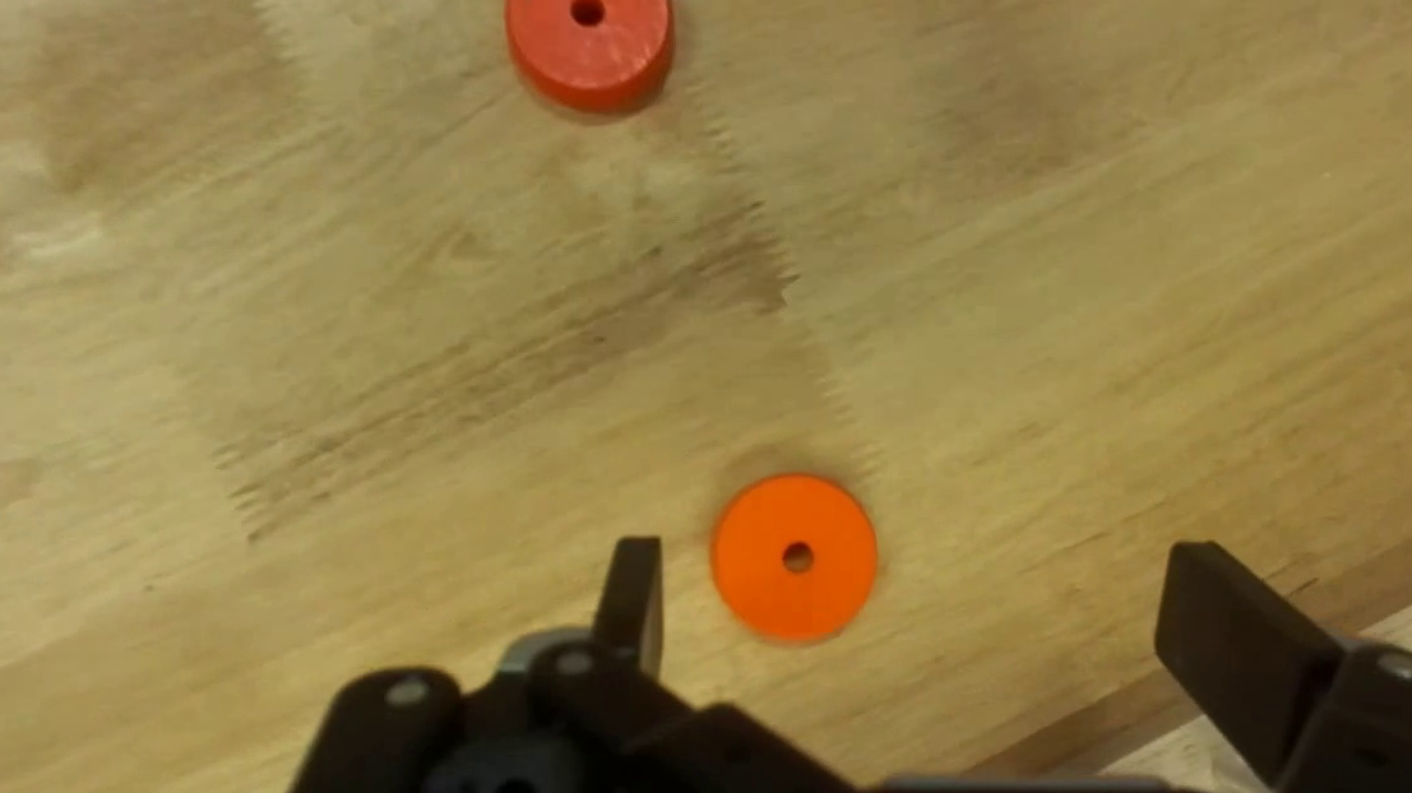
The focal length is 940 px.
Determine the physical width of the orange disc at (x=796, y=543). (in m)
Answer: 0.037 m.
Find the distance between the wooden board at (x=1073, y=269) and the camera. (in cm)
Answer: 22.2 cm.
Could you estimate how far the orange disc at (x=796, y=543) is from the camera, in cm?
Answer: 21.1 cm.
